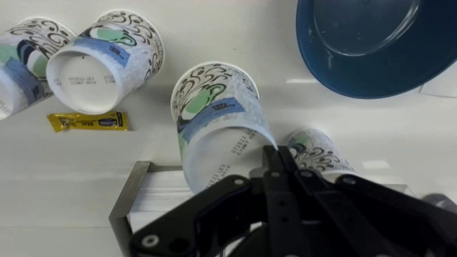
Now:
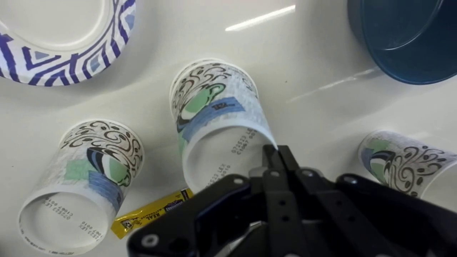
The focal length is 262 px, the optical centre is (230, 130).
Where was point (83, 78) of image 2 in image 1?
out of view
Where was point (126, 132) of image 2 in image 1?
[73, 40]
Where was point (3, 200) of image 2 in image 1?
out of view
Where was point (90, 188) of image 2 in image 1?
[3, 70]
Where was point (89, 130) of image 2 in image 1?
[37, 25]
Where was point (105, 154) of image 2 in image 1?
[37, 50]
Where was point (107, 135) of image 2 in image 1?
[51, 35]
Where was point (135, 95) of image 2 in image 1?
[90, 10]
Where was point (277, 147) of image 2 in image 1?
on the gripper
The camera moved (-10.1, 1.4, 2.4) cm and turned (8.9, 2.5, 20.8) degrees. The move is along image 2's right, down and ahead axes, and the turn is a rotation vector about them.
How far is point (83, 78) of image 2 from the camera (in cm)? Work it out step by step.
Match in image 1: out of view, so can't triangulate
Estimated depth ≈ 23.0 cm
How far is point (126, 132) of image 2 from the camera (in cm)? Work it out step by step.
Match in image 1: (73, 40)
Lens distortion: small
Corrected for the turn = (73, 40) rotated by (-8.9, -2.5, -20.8) degrees = (46, 144)
Shift in x = 46 − 126 = -80 px
Pixels from centre = 46 − 230 = -184 px
Depth = (focal length × move right − pixels from centre × move ahead) ÷ shift = (262 × (-10.1) − (-184) × 2.4) ÷ (-80) = (-2646.2 − (-441.6)) ÷ (-80) = -2204.6 ÷ (-80) = 27.6 cm
